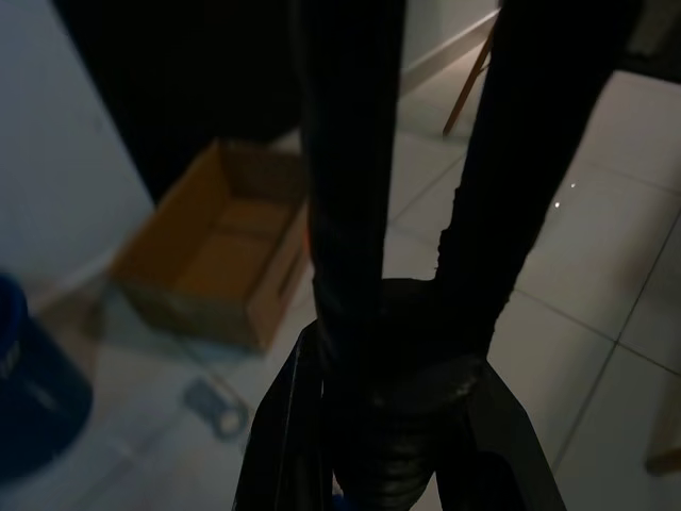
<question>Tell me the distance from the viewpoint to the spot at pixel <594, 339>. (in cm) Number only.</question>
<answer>89.2</answer>
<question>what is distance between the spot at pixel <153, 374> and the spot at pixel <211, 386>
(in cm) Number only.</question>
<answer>12.7</answer>
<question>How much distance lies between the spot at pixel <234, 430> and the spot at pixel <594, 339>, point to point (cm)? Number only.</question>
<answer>75.1</answer>
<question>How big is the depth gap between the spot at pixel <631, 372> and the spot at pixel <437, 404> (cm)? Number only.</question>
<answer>78.5</answer>
